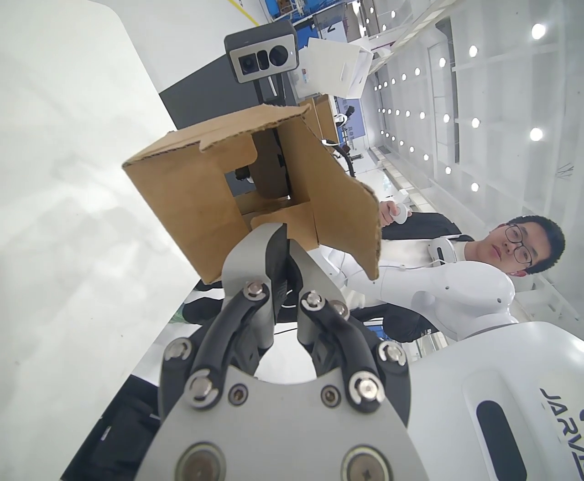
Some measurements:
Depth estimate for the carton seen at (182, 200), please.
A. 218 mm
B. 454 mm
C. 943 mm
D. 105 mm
D. 105 mm
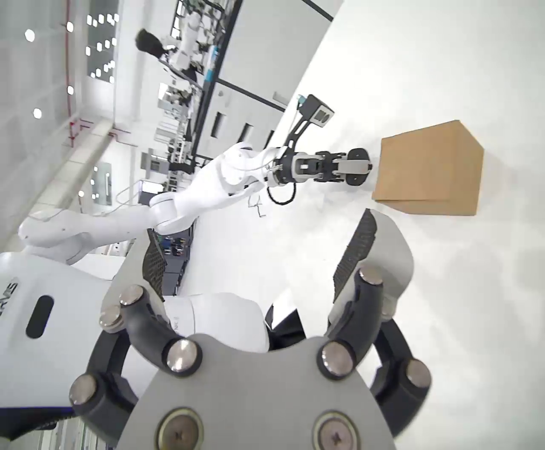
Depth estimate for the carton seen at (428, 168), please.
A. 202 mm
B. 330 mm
A. 202 mm
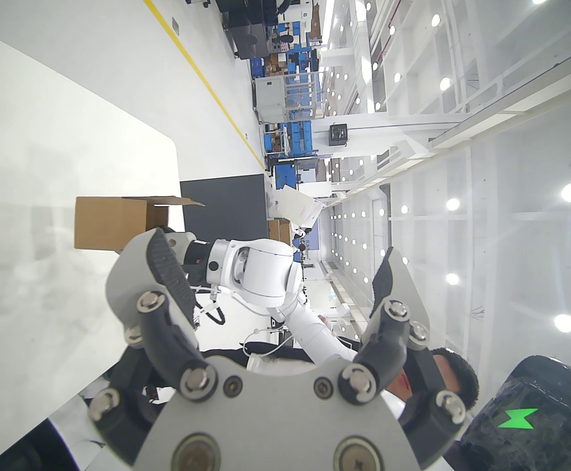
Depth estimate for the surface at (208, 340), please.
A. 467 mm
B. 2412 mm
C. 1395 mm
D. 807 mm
B. 2412 mm
